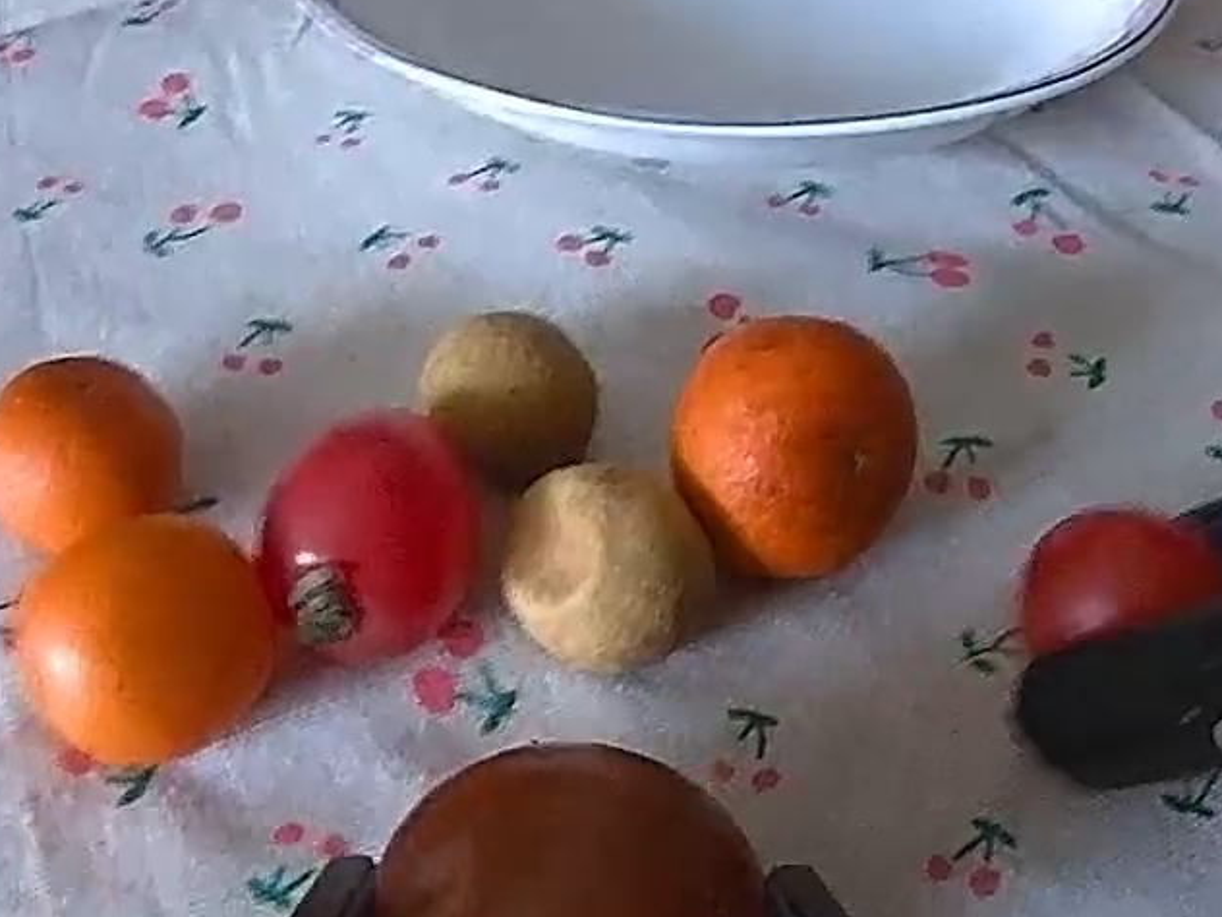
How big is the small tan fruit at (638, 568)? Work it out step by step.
Real size: about 2.7 cm
Opposite edges: (503, 568), (712, 568)
Size in pixels = 712 - 503 = 209 px
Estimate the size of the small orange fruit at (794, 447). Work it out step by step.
Real size: about 3.5 cm
Opposite edges: (794, 318), (794, 577)
Size in pixels = 577 - 318 = 259 px
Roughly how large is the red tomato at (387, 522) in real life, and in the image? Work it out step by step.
Real size: about 3.2 cm
Opposite edges: (287, 624), (457, 453)
Size in pixels = sqrt((457 - 287)^2 + (624 - 453)^2) = 241 px
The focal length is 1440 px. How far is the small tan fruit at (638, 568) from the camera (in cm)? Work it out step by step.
Depth = focal length * real size / size in pixels = 1440 * 2.7 / 209 = 18.6 cm
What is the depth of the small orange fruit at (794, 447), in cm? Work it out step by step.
Depth = focal length * real size / size in pixels = 1440 * 3.5 / 259 = 19.5 cm
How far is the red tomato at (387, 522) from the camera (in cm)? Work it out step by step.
Depth = focal length * real size / size in pixels = 1440 * 3.2 / 241 = 19.1 cm
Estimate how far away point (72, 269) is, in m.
0.244
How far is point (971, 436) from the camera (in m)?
0.215
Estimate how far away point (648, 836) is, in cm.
13.3
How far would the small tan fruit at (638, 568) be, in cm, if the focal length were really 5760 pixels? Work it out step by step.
Depth = focal length * real size / size in pixels = 5760 * 2.7 / 209 = 74.4 cm
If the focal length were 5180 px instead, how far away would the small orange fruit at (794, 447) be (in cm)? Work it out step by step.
Depth = focal length * real size / size in pixels = 5180 * 3.5 / 259 = 70.0 cm
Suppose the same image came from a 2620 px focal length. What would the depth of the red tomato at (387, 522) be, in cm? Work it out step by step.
Depth = focal length * real size / size in pixels = 2620 * 3.2 / 241 = 34.8 cm
